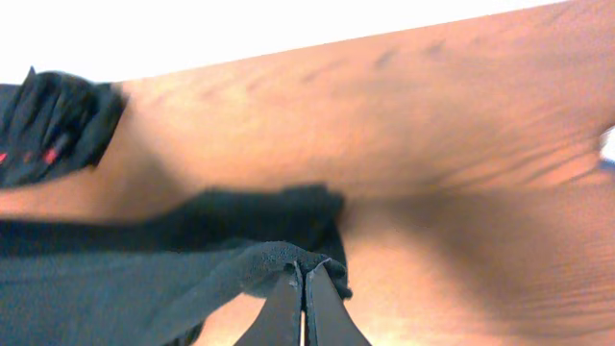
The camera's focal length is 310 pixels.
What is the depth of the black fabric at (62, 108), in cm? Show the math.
True span ≈ 19.4 cm
Opposite edges: (62, 73), (62, 175)
Span in pixels = 175 - 73 = 102 px
Distance from the camera = focal length × true span / span in pixels = 310 × 19.4 / 102 = 59.0 cm
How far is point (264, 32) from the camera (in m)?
0.594
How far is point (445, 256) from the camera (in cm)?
37.0
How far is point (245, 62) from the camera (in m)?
0.624
